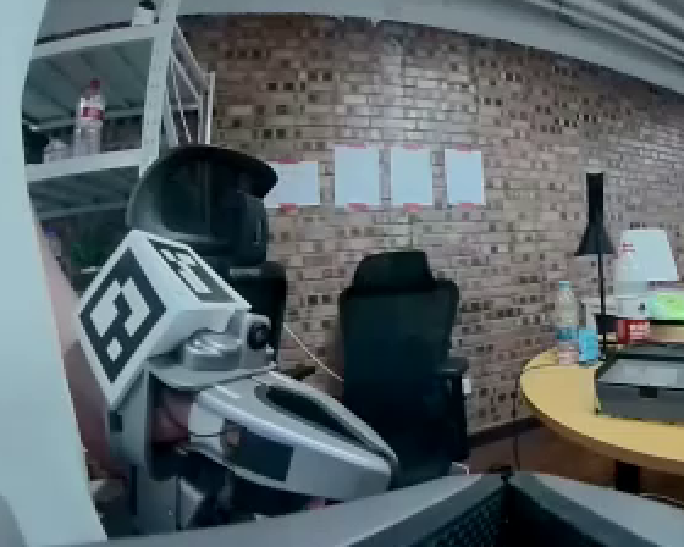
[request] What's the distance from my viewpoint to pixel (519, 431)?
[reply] It's roughly 1.72 meters from the lens.
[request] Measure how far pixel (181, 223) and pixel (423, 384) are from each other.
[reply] Just about 0.99 meters.
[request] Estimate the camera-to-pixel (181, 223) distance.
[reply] I'd estimate 0.59 meters.
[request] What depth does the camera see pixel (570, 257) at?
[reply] Approximately 1.78 meters.
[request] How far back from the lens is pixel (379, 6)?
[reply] Approximately 1.70 meters.
